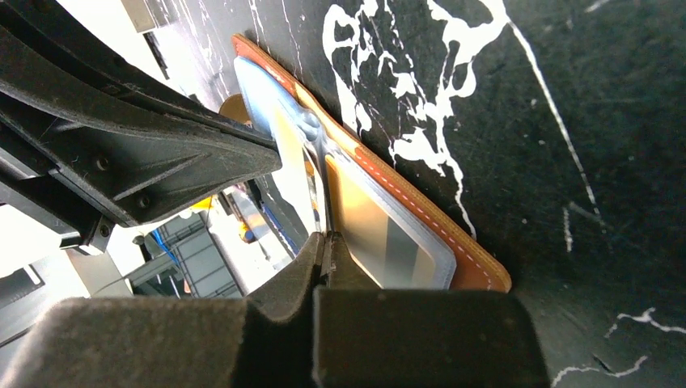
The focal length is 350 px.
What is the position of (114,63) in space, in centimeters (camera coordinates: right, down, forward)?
(-9.8, -5.7, 14.8)

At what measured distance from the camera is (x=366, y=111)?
10.3 centimetres

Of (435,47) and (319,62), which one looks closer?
(435,47)

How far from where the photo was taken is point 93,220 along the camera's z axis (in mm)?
167

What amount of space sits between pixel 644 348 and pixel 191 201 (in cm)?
18.0

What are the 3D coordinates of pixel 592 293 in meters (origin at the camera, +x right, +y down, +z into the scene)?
(0.046, 0.018, 0.065)

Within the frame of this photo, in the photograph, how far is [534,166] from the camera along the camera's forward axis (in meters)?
0.062

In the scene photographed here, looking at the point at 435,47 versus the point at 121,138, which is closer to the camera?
the point at 435,47

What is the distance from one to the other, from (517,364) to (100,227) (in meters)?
0.191

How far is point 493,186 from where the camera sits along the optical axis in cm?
7.3

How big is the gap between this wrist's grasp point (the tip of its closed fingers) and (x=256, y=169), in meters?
0.058

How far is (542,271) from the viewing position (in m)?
0.073

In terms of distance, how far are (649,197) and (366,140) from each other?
0.245 feet

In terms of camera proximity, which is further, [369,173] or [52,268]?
[52,268]

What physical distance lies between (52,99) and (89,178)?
0.126ft

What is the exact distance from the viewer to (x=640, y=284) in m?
0.056

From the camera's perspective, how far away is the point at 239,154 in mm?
171

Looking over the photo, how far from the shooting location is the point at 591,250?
0.061 meters

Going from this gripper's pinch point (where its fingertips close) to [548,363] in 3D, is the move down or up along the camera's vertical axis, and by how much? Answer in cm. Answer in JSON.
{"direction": "down", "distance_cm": 2.4}

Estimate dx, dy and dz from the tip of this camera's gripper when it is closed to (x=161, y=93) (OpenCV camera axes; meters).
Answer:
(-0.073, -0.064, 0.005)

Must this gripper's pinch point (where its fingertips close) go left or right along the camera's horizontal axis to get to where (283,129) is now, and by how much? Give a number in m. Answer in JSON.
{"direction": "left", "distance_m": 0.018}

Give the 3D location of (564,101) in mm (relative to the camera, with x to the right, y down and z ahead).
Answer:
(33, -14, 52)

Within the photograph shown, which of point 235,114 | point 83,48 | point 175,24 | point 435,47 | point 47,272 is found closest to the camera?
point 435,47

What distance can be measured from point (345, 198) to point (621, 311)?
0.294ft

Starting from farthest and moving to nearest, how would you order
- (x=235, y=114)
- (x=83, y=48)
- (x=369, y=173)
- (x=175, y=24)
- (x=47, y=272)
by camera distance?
(x=47, y=272) > (x=175, y=24) > (x=235, y=114) > (x=83, y=48) > (x=369, y=173)

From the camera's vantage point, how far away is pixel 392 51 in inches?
3.12

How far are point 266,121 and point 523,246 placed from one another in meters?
0.129
